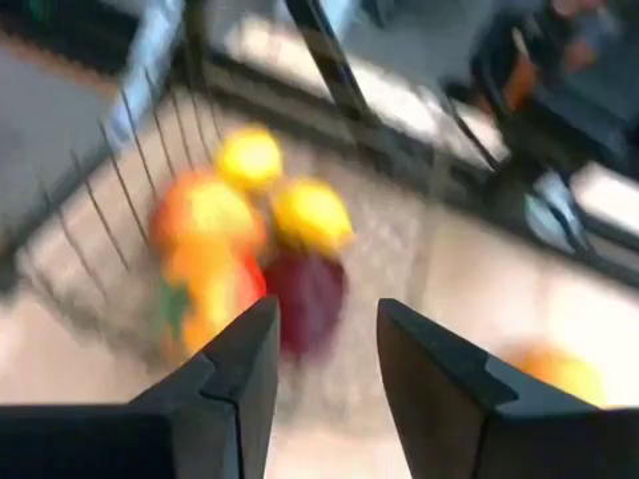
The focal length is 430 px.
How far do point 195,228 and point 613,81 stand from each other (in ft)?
1.09

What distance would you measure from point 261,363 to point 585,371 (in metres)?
0.33

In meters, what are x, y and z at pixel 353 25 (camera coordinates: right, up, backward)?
(0.172, 1.099, -2.227)

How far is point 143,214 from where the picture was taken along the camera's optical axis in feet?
1.18

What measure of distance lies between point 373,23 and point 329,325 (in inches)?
92.52

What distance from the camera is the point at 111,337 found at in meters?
0.29

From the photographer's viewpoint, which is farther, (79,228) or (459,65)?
(459,65)

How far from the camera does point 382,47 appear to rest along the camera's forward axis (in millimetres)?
2180

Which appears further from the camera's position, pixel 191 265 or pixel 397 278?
pixel 397 278

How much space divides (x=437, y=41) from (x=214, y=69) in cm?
221.7

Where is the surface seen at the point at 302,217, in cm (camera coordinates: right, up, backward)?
(-1.4, 1.7, -34.3)

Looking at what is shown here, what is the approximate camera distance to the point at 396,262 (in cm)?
40.4

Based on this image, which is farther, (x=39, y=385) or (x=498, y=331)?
(x=498, y=331)

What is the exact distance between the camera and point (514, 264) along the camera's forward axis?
443mm

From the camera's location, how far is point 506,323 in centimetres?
39.8

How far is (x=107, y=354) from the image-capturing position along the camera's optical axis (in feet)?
0.94

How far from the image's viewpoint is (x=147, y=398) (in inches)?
2.30

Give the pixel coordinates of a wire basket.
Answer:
[121,174]
